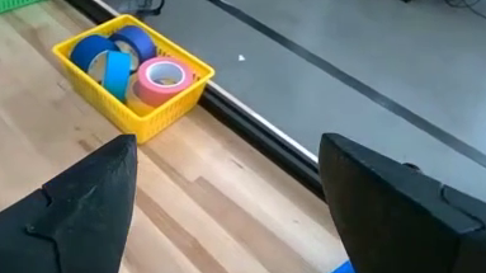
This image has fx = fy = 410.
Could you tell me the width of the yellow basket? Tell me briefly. I'd put it at 15.2 cm.
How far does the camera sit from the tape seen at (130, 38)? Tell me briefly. Around 48.2 cm.
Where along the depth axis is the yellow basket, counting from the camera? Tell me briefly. Depth: 41.2 cm.
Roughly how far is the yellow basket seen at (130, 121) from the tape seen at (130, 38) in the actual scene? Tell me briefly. Estimated: 11.4 cm.
